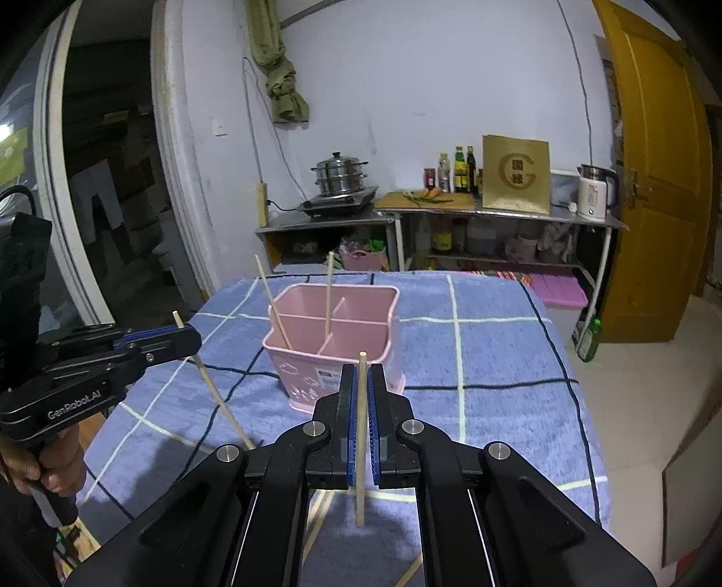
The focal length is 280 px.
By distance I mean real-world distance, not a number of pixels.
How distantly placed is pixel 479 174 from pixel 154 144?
293.4 centimetres

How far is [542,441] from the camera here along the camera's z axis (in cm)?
23.6

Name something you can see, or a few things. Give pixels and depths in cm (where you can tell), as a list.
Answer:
- blue checked cloth (497, 361): 36.1 cm
- pink divided utensil basket (361, 316)

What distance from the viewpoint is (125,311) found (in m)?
2.37

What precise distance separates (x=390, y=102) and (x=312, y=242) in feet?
3.05

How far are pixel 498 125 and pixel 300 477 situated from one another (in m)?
1.64

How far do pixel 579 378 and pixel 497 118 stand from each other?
1.41 meters

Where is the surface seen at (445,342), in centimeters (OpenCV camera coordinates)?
(13.5, 6.2, 41.7)

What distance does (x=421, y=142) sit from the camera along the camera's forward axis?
133.0cm

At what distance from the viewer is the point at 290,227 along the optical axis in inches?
51.79

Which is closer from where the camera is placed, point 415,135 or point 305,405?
point 305,405

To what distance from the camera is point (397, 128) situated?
132.4cm

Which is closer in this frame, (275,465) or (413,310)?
(275,465)

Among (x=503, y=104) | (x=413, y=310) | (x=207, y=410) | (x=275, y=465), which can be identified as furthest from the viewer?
(x=503, y=104)

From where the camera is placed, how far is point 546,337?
380 mm

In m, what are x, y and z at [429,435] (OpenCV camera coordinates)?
(0.021, 0.040, 0.075)

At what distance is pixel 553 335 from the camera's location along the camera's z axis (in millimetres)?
381

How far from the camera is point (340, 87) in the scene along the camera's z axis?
126.9cm
